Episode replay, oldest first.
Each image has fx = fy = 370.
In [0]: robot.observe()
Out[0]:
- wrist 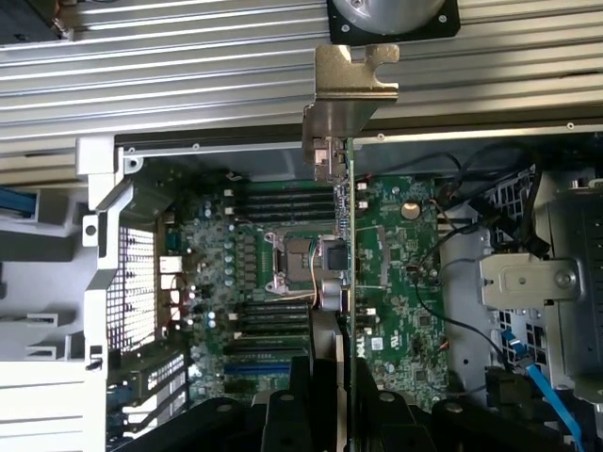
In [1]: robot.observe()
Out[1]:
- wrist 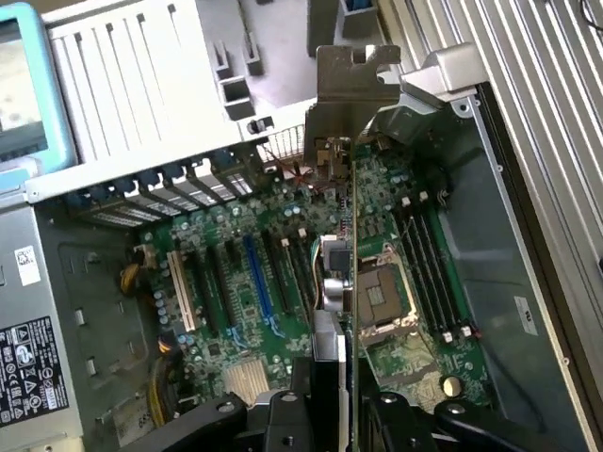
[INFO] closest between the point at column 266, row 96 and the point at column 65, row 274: point at column 65, row 274
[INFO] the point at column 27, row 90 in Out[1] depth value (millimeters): 443
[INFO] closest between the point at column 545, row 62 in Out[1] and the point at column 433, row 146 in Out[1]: point at column 433, row 146 in Out[1]
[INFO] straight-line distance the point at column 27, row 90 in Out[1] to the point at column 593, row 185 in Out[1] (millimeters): 686
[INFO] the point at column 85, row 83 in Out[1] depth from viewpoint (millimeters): 451
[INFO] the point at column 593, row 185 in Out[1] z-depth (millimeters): 432
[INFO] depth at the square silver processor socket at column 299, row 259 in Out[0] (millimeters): 415
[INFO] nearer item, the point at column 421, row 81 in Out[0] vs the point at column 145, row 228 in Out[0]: point at column 145, row 228 in Out[0]
